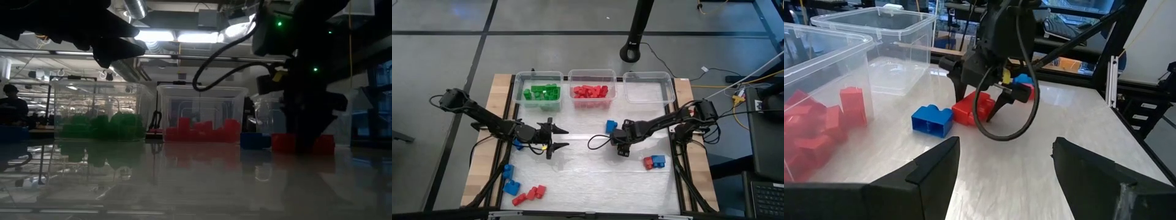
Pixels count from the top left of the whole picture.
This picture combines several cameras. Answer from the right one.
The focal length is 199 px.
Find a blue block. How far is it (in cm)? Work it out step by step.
Position in the image: (931, 120)
Edges: (912, 115), (952, 124)
Size in pixels = sqrt((952 - 912)^2 + (124 - 115)^2) = 41 px
True size: about 7.2 cm
Depth = focal length * true size / size in pixels = 199 * 7.2 / 41 = 34.9 cm
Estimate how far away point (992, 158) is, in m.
0.324
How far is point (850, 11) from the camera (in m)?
0.451
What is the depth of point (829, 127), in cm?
27.4
